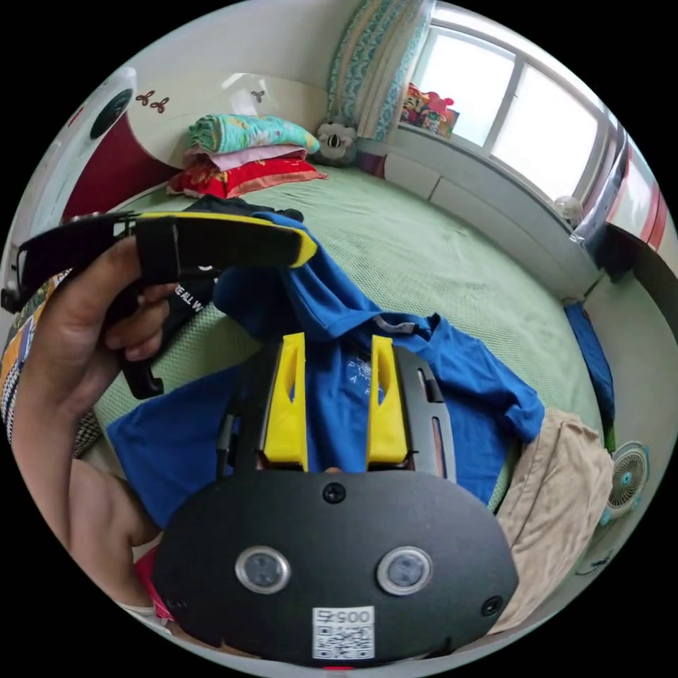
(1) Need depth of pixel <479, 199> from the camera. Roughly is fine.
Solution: Depth: 0.91 m.
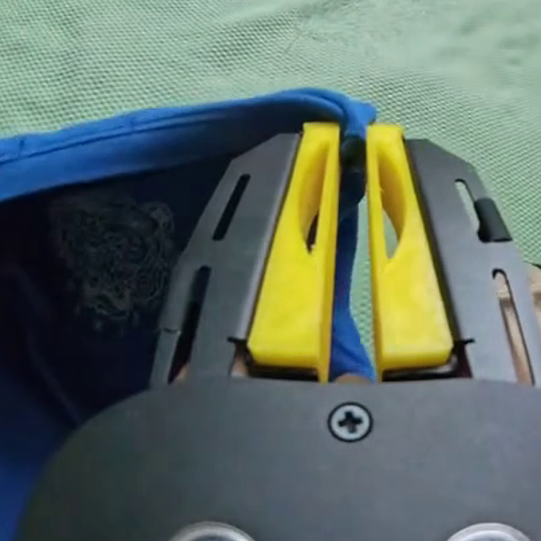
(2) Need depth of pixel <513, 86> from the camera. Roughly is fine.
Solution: Depth: 0.46 m.
